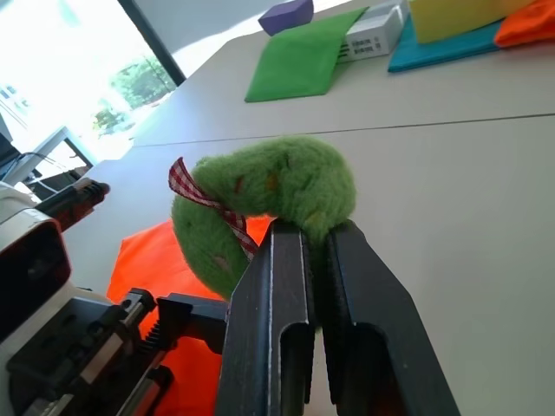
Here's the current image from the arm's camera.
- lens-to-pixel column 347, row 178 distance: 8.4 cm
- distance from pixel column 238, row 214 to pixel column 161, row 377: 11.2 cm
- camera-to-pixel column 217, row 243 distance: 9.8 cm
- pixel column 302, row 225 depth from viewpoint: 8.5 cm
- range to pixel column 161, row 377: 16.3 cm
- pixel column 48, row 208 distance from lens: 13.9 cm
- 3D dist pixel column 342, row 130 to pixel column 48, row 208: 27.4 cm
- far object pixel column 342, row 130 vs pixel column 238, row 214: pixel column 342, row 130
